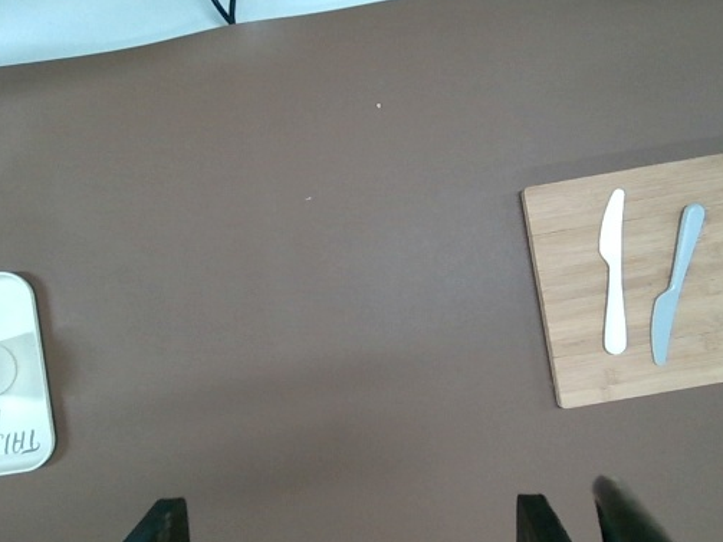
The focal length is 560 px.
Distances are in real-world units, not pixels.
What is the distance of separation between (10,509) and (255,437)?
0.288 m

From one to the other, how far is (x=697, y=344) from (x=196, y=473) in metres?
0.561

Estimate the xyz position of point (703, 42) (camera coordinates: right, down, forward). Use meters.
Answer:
(0.375, -0.251, 0.601)

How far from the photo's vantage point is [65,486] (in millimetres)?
619

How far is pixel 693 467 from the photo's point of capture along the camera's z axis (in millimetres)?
571

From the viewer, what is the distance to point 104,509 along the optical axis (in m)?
0.614

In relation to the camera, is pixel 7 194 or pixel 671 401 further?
pixel 7 194

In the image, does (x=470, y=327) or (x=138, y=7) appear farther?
(x=138, y=7)

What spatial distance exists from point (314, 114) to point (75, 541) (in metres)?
0.543

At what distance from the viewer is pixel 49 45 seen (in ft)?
2.140

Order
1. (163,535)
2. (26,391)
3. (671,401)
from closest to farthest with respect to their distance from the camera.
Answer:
(163,535) < (671,401) < (26,391)

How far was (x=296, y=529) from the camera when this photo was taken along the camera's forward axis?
59.8 centimetres

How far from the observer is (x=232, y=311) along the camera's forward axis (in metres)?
0.618

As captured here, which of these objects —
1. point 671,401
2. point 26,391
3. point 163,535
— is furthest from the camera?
point 26,391

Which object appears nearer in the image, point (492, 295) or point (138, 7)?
point (492, 295)

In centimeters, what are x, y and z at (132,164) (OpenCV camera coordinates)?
(-25.4, -11.8, 63.7)

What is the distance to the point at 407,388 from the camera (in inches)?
23.59

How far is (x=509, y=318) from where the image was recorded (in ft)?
1.956

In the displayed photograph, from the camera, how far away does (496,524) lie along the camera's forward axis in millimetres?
583

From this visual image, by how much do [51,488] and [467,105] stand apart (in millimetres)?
628

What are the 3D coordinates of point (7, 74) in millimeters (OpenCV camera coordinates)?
(-397, -221, 654)

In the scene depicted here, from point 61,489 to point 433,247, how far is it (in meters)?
0.493

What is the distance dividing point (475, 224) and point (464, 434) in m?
0.229
